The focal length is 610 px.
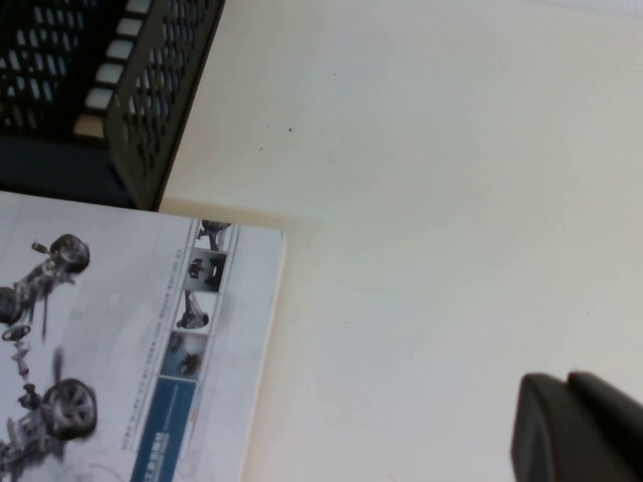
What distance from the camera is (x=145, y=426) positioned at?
32.5 cm

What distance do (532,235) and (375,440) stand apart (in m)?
0.17

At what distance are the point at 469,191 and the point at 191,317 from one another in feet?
0.68

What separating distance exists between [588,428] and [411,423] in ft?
0.90

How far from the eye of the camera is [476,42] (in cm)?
48.3

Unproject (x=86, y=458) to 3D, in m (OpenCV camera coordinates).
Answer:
(-0.120, 0.106, 0.318)

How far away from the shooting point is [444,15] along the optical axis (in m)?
0.49

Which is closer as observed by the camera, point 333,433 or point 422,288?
point 333,433

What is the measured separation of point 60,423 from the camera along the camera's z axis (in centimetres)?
32.5

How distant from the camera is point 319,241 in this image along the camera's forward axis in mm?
405

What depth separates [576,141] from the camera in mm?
443

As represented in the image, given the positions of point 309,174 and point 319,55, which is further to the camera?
point 319,55

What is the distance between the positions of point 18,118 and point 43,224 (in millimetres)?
71

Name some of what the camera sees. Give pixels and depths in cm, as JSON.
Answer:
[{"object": "bare white table", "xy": [422, 202], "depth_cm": 41.9}]

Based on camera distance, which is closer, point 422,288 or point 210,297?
point 210,297

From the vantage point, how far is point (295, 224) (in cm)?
41.1

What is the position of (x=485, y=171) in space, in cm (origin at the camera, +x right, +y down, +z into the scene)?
(11.7, -5.9, 43.1)

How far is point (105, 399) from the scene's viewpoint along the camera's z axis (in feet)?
1.09
